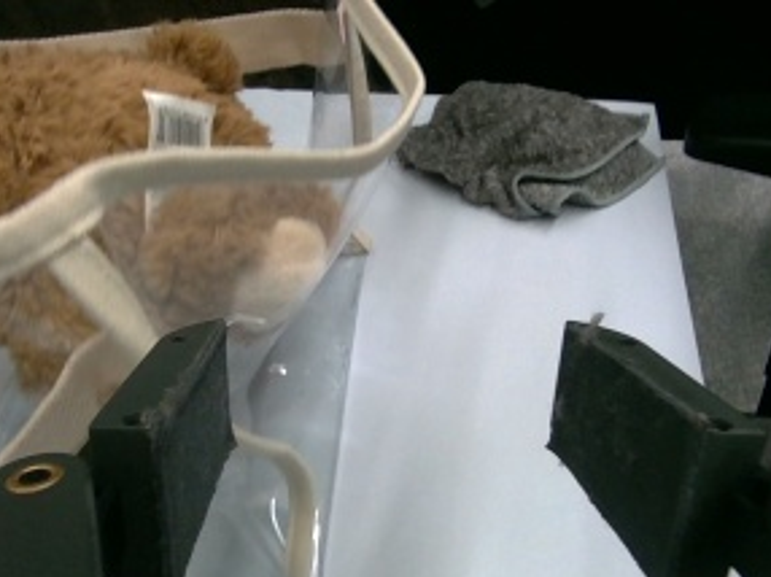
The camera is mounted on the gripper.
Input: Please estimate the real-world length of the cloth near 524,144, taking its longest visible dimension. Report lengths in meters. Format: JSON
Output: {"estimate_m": 0.159}
